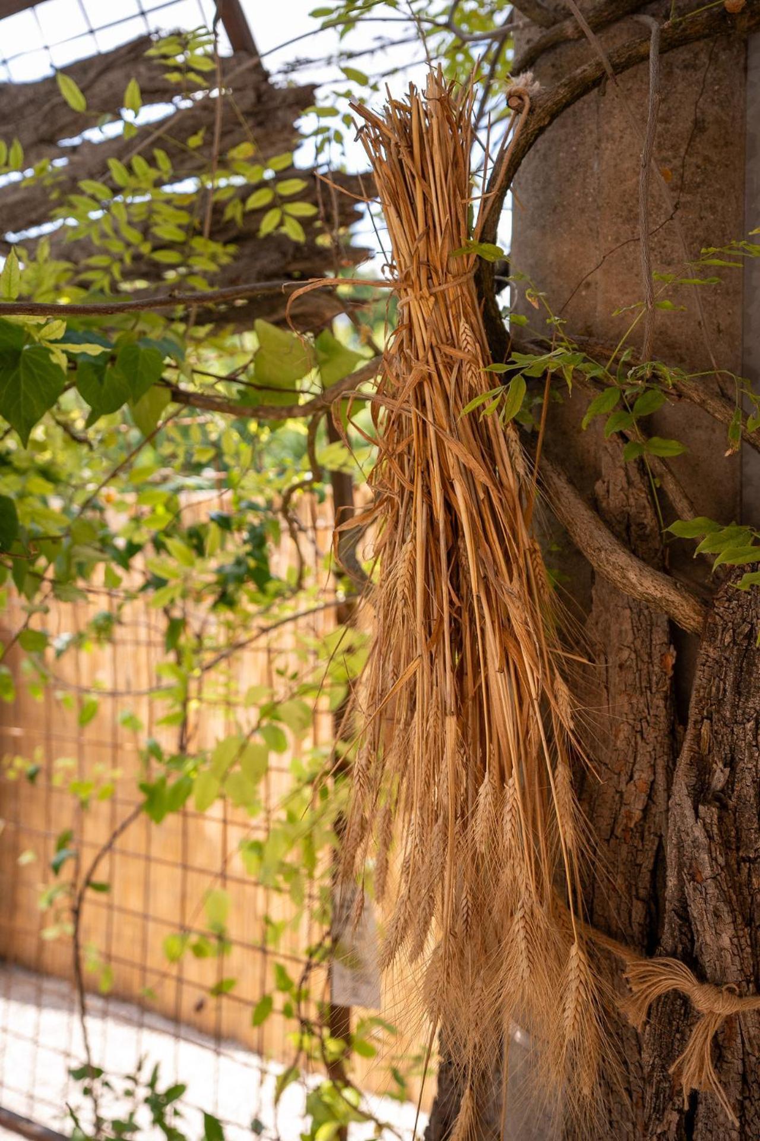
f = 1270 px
**Question:** How wide does the hand have to open to take the green leaf located at x=279, y=362 (mm)? Digits only.
**Answer:** 59

**Question:** ok so the hanging wheat bundle located at x=463, y=656 and the green leaf located at x=279, y=362, which one is further away from the camera in this shot
**Answer:** green leaf

**Question:** So how long's the hanging wheat bundle located at x=463, y=656 (mm)? Digits only.
**Answer:** 761

